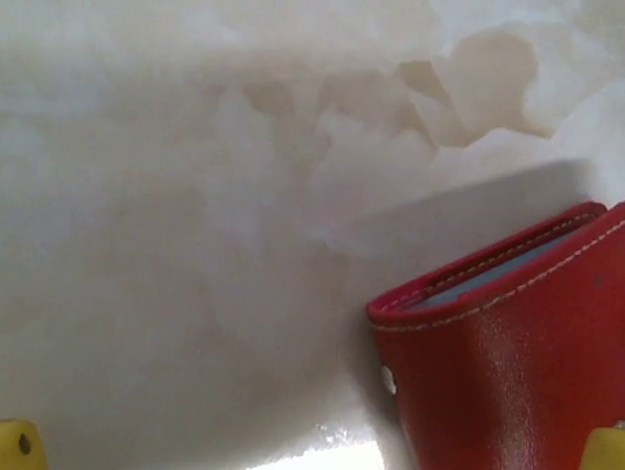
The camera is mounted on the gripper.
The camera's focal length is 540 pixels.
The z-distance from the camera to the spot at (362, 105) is 4.8 inches.
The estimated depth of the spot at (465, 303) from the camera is 4.1 inches.
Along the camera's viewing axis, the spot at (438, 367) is 4.2 inches out.
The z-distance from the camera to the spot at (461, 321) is 4.1 inches.
